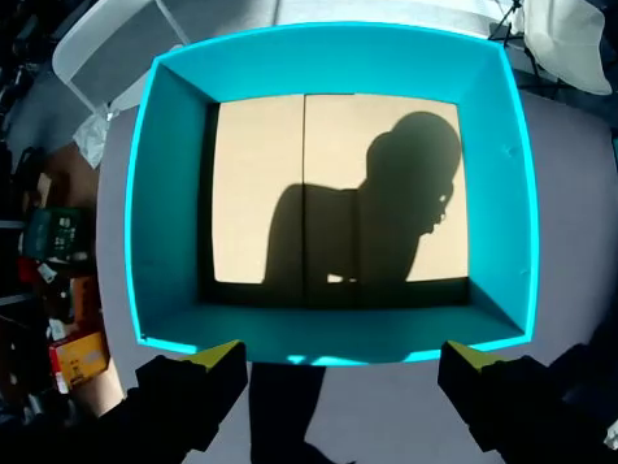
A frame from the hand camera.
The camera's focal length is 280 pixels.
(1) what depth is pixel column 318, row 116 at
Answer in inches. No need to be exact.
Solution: About 13 inches
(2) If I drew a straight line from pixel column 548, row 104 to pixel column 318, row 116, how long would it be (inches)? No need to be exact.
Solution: About 16 inches
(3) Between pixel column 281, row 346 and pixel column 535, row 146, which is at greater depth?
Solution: Pixel column 535, row 146
